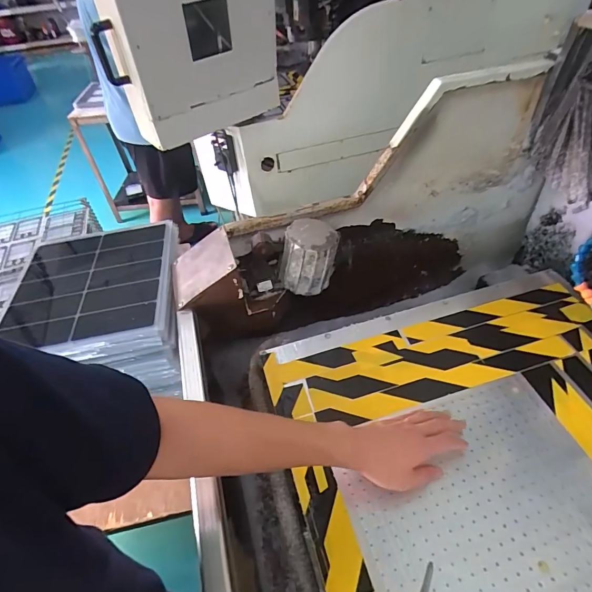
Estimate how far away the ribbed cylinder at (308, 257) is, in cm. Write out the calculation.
Endpoints: (314, 218), (303, 295)
Physical span ≈ 14.8 cm
Apparent span = √((314 − 303)² + (295 − 218)²) = 78 px
Focal length ≈ 380 px
Depth = focal length × physical span ÷ apparent span = 380 × 14.8 ÷ 78 = 72.1 cm
